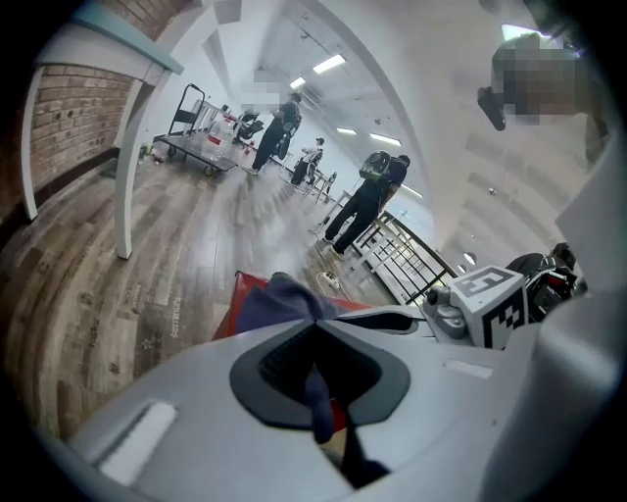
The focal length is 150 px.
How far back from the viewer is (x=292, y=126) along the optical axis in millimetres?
2130

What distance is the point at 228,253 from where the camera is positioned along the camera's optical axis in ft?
2.85

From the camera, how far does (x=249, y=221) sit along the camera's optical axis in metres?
1.31

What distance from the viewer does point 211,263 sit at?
73.2cm

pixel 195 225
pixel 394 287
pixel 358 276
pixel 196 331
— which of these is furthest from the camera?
pixel 394 287

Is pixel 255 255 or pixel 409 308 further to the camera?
pixel 255 255

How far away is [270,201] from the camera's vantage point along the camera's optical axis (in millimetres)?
2041

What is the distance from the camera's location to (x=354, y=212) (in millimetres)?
2019

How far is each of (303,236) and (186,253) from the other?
132.7cm

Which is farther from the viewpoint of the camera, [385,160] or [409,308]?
[385,160]

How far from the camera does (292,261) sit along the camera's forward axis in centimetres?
127.9

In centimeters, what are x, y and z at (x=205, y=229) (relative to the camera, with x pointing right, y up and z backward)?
(-72.4, 12.7, -86.8)

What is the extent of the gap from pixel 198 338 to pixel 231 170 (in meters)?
2.39

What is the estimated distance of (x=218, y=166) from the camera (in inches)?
53.94

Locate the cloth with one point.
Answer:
(314, 388)

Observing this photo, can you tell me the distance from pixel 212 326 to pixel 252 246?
66.2 centimetres

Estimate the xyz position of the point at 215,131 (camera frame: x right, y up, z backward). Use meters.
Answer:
(-1.047, 1.259, -1.168)

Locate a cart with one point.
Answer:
(201, 143)

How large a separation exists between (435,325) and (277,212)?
1.97m
